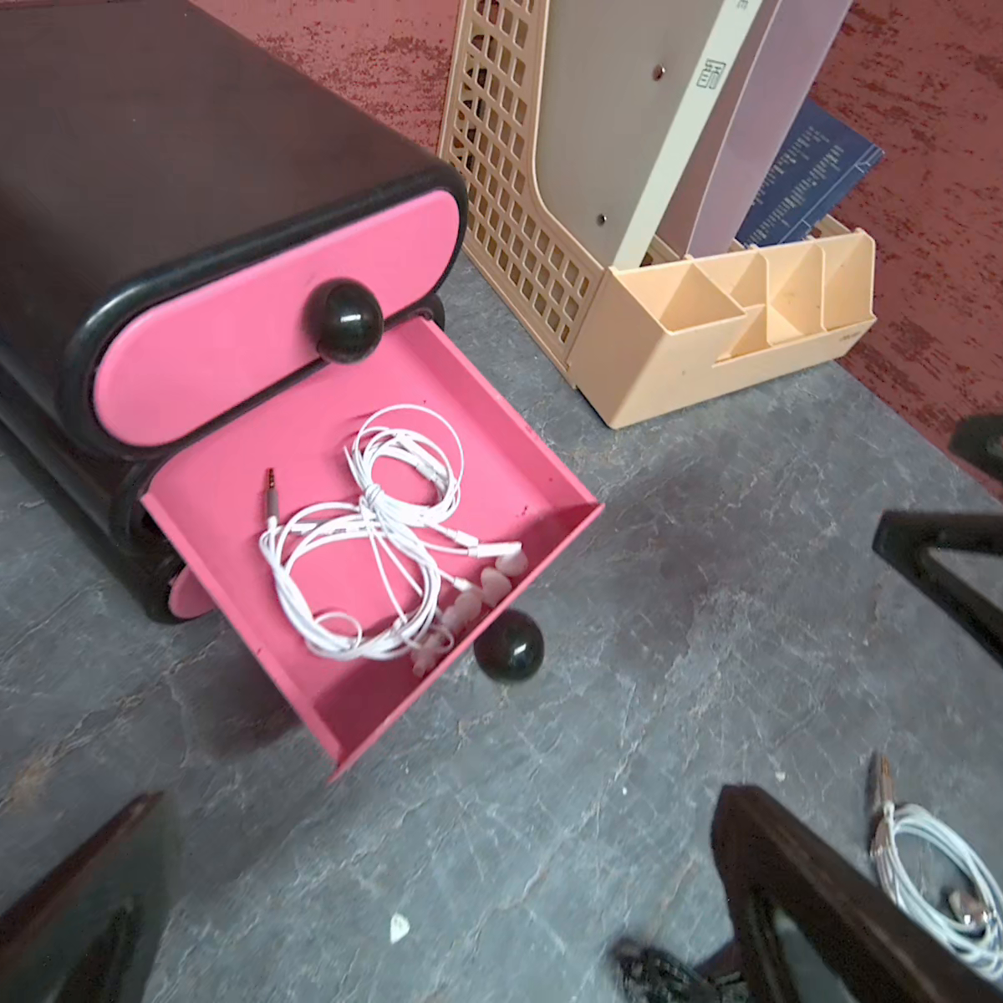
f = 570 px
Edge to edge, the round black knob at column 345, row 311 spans 28 mm.
